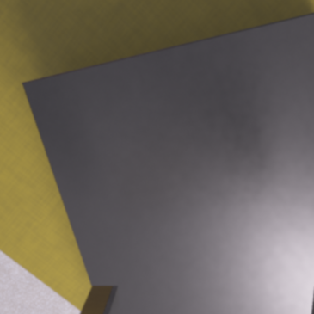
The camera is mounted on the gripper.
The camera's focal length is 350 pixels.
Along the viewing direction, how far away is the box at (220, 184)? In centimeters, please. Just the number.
19.4
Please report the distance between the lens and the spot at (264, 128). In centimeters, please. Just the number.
18.4
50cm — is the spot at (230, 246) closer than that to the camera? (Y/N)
Y
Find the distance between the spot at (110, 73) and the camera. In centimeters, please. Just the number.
18.5
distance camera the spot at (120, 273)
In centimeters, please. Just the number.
21.4
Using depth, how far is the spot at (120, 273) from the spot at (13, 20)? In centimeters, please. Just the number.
17.7
